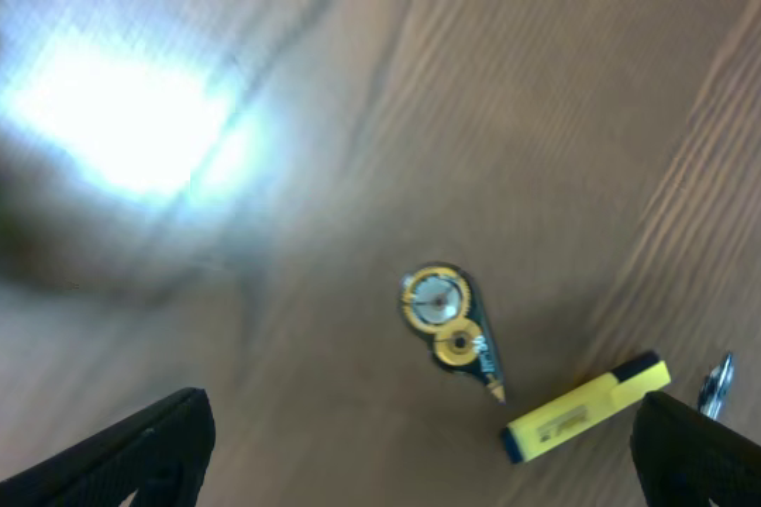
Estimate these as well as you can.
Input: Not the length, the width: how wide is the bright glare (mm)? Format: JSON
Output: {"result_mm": 68}
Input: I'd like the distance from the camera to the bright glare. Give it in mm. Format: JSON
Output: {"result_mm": 247}
